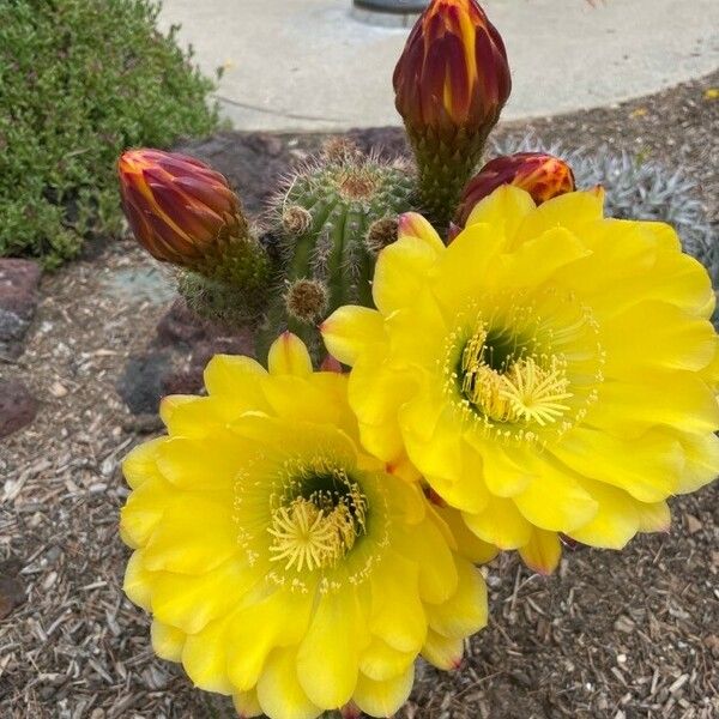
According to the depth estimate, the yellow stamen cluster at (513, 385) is 609 mm from the camera.
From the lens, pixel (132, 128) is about 1319 mm away.
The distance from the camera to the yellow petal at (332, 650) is 591 mm.
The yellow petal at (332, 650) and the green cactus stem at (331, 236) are 219 mm apart.
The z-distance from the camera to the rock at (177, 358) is 1060 mm.
